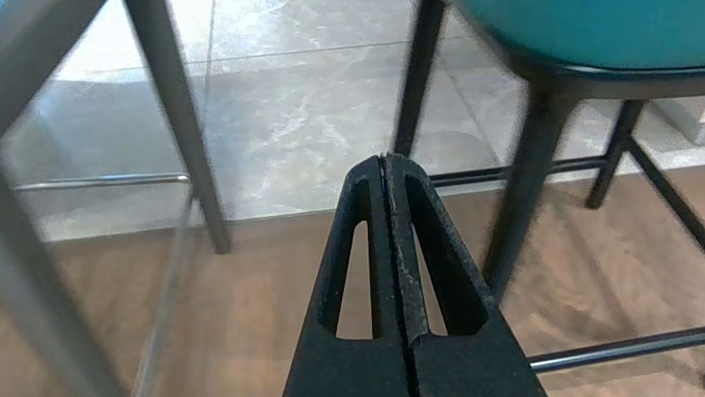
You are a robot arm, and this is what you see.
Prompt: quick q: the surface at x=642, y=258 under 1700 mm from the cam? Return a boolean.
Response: true

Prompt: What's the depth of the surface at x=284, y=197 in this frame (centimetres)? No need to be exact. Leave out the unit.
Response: 109

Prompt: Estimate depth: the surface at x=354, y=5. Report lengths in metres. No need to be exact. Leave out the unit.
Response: 1.70

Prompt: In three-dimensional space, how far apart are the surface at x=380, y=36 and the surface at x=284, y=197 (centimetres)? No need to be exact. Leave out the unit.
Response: 68

